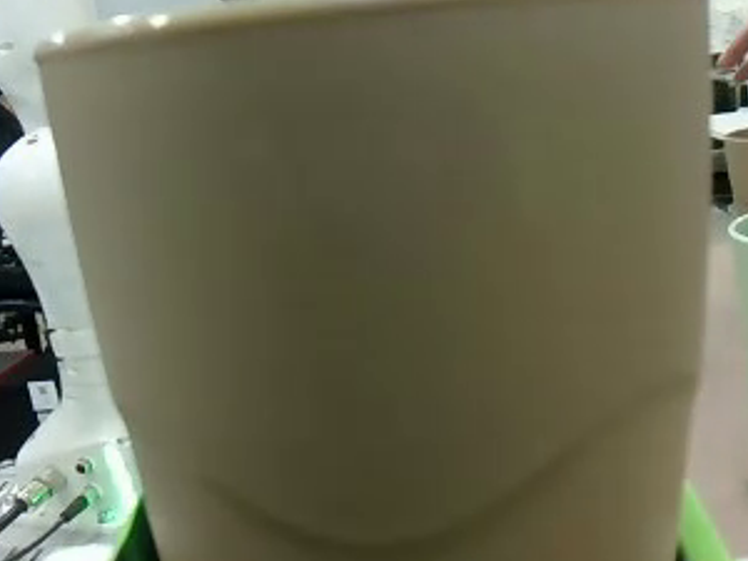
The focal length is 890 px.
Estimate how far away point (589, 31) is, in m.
0.066
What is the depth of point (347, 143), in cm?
6.5
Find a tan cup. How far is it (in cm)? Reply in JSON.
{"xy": [392, 223], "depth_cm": 6.6}
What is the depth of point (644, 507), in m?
0.082
